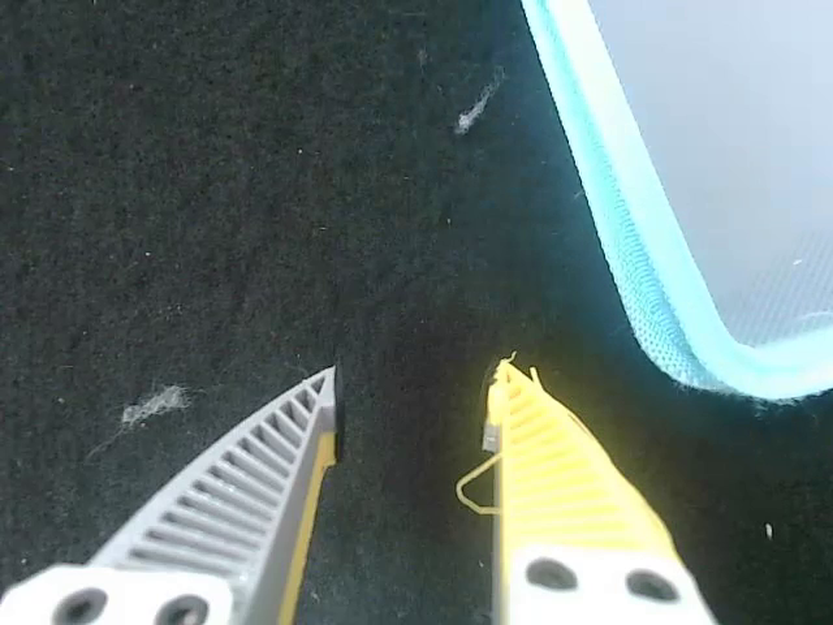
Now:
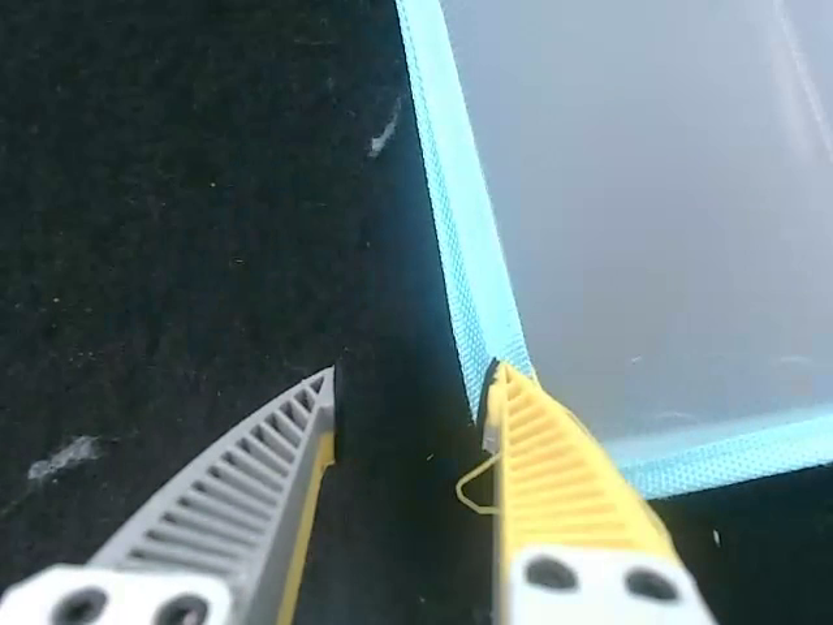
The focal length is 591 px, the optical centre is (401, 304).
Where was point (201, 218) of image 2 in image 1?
[287, 184]
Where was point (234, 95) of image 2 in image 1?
[324, 63]
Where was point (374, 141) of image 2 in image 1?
[462, 118]
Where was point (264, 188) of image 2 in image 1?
[350, 158]
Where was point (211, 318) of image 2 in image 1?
[293, 283]
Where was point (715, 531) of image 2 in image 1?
[772, 528]
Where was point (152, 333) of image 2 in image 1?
[238, 293]
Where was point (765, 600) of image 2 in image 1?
[814, 597]
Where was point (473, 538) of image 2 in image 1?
hidden
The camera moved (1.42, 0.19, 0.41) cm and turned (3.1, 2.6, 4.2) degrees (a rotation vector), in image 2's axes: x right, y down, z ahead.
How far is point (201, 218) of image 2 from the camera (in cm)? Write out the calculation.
Match in image 1: (287, 184)
Lens distortion: small
With the camera's turn undone = (287, 184) rotated by (-3.1, -2.6, -4.2) degrees = (253, 226)
Disparity in x = 253 - 201 = 52 px
Pixels from centre = 253 - 401 = -148 px
Depth = (focal length * move right - pixels from centre * move ahead) / disparity = (591 * 1.42 - (-148) * 0.41) / 52 = (839.22 - (-60.68)) / 52 = 899.9 / 52 = 17.3 cm
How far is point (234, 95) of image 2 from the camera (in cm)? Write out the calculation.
Match in image 1: (324, 63)
Lens distortion: small
With the camera's turn undone = (324, 63) rotated by (-3.1, -2.6, -4.2) degrees = (282, 105)
Disparity in x = 282 - 234 = 48 px
Pixels from centre = 282 - 401 = -119 px
Depth = (focal length * move right - pixels from centre * move ahead) / disparity = (591 * 1.42 - (-119) * 0.41) / 48 = (839.22 - (-48.79)) / 48 = 888.01 / 48 = 18.5 cm
